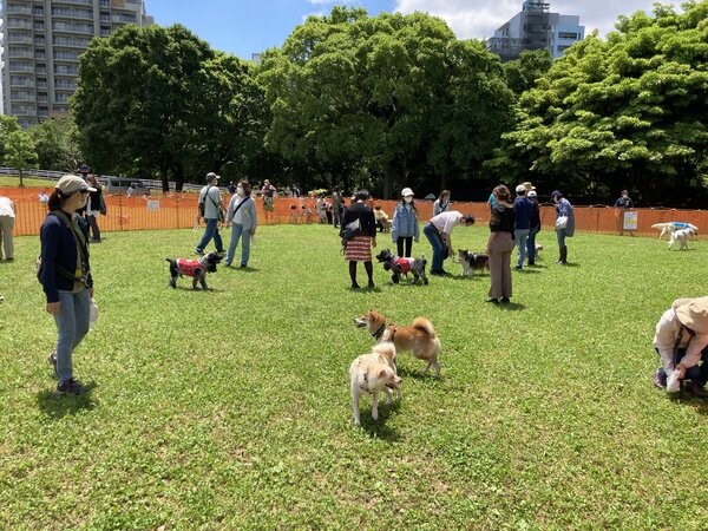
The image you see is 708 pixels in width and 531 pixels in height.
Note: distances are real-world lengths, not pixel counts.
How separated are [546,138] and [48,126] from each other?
5267 cm

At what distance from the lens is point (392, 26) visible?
100 ft

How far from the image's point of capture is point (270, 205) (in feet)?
72.2

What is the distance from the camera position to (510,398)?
4.49 metres

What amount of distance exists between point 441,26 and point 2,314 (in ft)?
91.8

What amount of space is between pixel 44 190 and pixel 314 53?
1801 centimetres

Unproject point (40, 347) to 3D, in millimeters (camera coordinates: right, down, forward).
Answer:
(-3229, 845, 5340)

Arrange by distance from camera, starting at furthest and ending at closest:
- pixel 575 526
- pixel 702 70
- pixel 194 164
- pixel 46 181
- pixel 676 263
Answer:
pixel 46 181, pixel 194 164, pixel 702 70, pixel 676 263, pixel 575 526

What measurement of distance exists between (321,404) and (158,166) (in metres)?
38.1

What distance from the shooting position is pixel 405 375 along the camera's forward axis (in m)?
4.95

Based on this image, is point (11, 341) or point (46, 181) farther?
point (46, 181)

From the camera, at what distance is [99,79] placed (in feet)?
115

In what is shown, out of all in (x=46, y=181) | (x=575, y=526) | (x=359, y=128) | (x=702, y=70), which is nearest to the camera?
(x=575, y=526)

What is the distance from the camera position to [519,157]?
91.2 feet

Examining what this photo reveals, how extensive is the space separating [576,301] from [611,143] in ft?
58.9

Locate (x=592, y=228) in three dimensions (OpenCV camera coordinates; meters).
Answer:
(10.02, -1.56, 21.72)

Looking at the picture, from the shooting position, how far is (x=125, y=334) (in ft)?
19.3

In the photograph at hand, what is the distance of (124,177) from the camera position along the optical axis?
4819 cm

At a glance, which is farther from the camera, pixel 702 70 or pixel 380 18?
pixel 380 18

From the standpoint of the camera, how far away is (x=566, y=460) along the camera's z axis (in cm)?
354

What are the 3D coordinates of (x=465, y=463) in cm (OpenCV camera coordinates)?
(75, 132, 347)

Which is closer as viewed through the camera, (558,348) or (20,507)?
(20,507)

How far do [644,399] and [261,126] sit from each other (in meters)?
36.9
